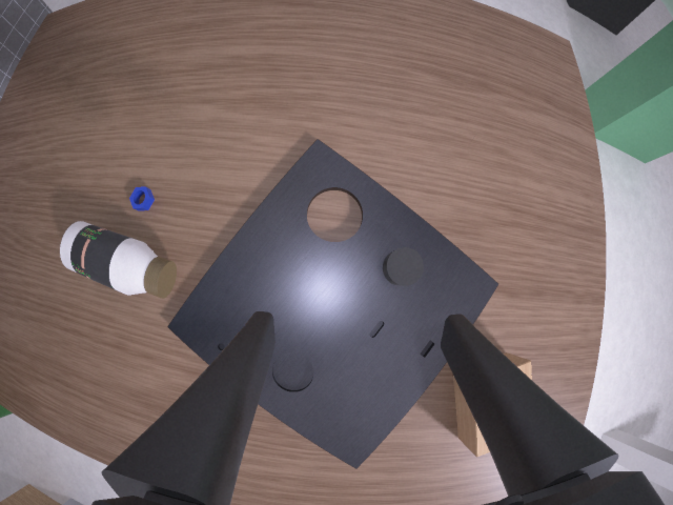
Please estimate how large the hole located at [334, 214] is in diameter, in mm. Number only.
44
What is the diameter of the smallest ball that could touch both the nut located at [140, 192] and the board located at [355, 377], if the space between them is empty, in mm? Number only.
83
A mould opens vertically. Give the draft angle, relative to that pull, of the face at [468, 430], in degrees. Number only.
0
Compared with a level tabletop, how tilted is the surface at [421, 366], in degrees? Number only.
0
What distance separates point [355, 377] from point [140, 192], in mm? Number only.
242
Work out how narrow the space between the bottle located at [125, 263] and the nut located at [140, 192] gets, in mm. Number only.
26
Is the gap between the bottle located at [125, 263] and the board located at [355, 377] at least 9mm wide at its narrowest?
yes
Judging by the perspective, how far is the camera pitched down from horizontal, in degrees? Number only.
83
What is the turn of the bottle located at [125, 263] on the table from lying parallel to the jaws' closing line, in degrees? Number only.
13
